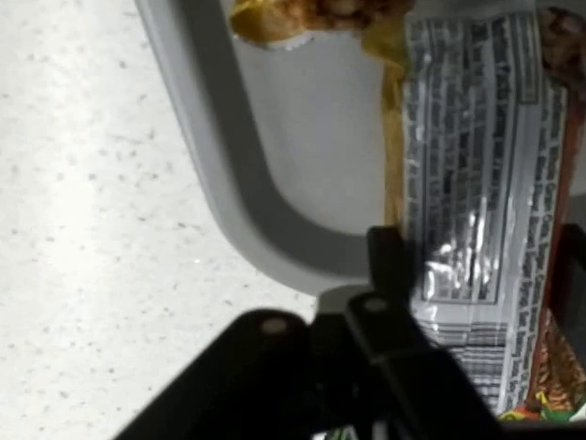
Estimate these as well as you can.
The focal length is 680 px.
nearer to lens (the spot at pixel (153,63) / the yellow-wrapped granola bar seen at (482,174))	The yellow-wrapped granola bar seen at (482,174).
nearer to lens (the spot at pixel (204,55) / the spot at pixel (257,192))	The spot at pixel (204,55).
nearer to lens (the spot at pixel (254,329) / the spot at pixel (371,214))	The spot at pixel (254,329).
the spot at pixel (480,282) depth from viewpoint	6 inches.
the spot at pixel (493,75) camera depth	5 inches.
